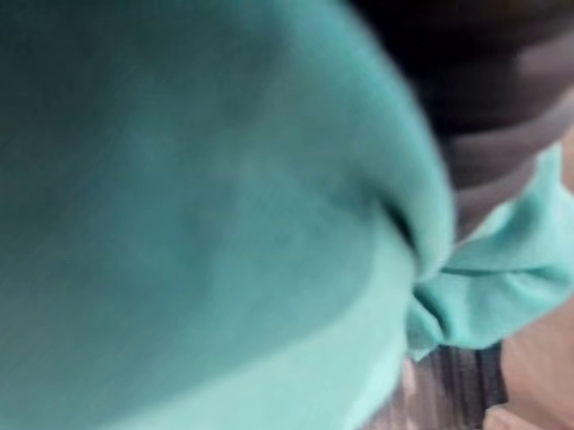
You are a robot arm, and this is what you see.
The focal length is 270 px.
Input: Give the depth of the spot at (253, 268) relative to the camera.
Output: ~67 millimeters.
Input: camera to the spot at (363, 279) distance pls
Output: ~74 millimeters.
Input: Give the depth of the spot at (246, 391) relative to the camera.
Output: ~61 millimeters.
Input: Say the depth of the spot at (227, 331).
Output: ~63 millimeters.
Input: Using depth, how far is the spot at (286, 104) from the spot at (363, 279)?
Output: ~49 millimeters.
Input: Depth reading at the spot at (269, 351)?
Output: ~66 millimeters.
Input: Any idea how far the spot at (246, 391) is from the spot at (253, 268)?
Output: ~28 millimeters.
